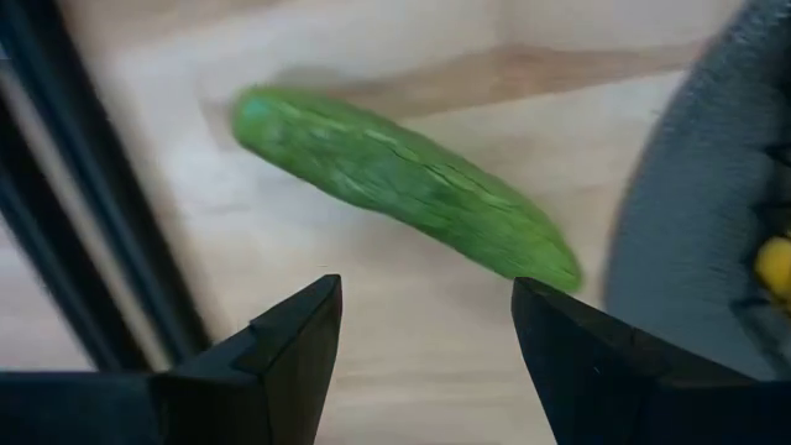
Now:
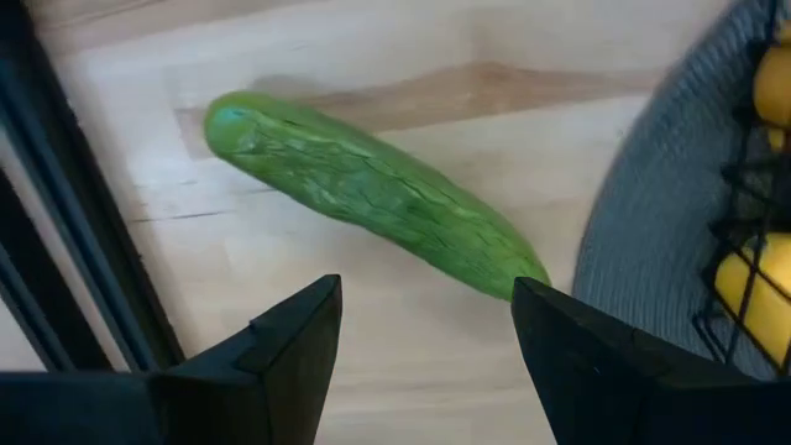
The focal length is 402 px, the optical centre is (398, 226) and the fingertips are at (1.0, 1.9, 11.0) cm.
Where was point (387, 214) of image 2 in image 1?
[413, 201]
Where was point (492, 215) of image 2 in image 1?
[520, 201]
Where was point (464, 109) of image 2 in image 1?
[490, 93]
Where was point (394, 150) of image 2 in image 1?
[420, 136]
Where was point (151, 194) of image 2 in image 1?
[180, 188]
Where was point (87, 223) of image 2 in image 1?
[120, 215]
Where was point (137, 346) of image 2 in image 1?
[170, 337]
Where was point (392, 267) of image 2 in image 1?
[418, 255]
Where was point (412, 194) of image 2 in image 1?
[438, 181]
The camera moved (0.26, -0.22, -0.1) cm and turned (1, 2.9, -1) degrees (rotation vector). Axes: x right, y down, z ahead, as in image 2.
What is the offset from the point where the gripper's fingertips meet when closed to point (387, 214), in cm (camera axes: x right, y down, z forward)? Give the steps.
Match in image 1: (413, 201)
Lens distortion: small
With the camera's turn undone = (413, 201) rotated by (-1, -2.9, 1) degrees = (393, 208)
Shift in x = 393 − 387 = 6 px, too small to triangulate
Estimated depth ≈ 15.9 cm
Right of the camera = (x − centre x) × depth / focal length = (387 − 398) × 15.9 / 402 = -0.4 cm
Down from the camera = (y − centre y) × depth / focal length = (214 − 226) × 15.9 / 402 = -0.5 cm
From the fingertips = (right, down, depth) − fingertips = (-0.4, -0.5, 15.9) − (1.0, 1.9, 11.0) = (-1.4, -2.4, 4.9) cm
Would the fingertips close on that exact spot? no
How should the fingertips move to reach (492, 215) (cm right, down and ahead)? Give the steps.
Match in image 1: (520, 201)
Lens distortion: small
With the camera's turn undone = (520, 201) rotated by (-1, -2.9, 1) degrees = (498, 210)
Shift in x = 498 − 492 = 6 px, too small to triangulate
Estimated depth ≈ 16.2 cm
Right of the camera = (x − centre x) × depth / focal length = (492 − 398) × 16.2 / 402 = 3.8 cm
Down from the camera = (y − centre y) × depth / focal length = (215 − 226) × 16.2 / 402 = -0.4 cm
From the fingertips = (right, down, depth) − fingertips = (3.8, -0.4, 16.2) − (1.0, 1.9, 11.0) = (2.8, -2.3, 5.2) cm
Would the fingertips close on that exact spot? no
